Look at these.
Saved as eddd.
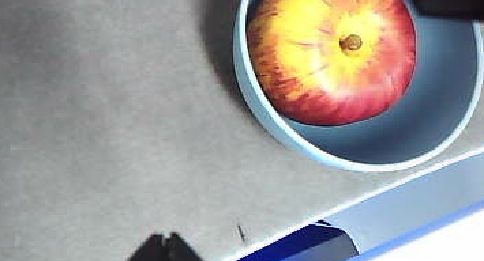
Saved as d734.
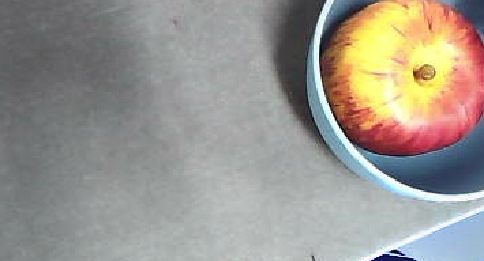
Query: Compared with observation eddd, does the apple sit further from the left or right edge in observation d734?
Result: left
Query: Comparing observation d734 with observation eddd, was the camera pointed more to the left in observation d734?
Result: yes
